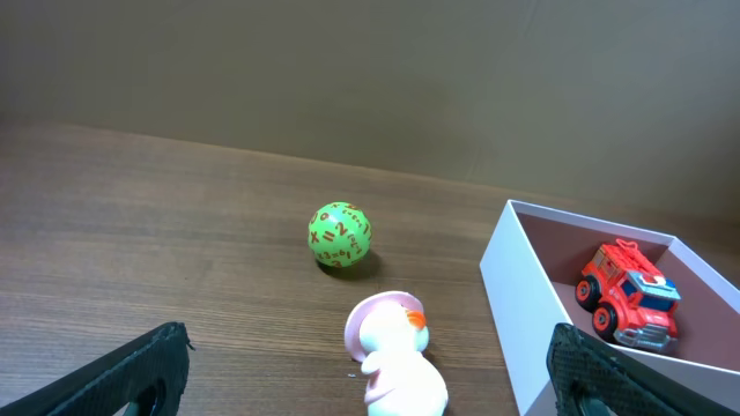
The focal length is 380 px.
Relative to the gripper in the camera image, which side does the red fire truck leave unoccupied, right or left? Left.
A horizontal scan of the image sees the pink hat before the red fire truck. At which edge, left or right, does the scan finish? Right.
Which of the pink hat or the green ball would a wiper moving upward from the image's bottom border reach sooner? The pink hat.
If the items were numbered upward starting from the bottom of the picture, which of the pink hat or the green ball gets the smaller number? The pink hat.
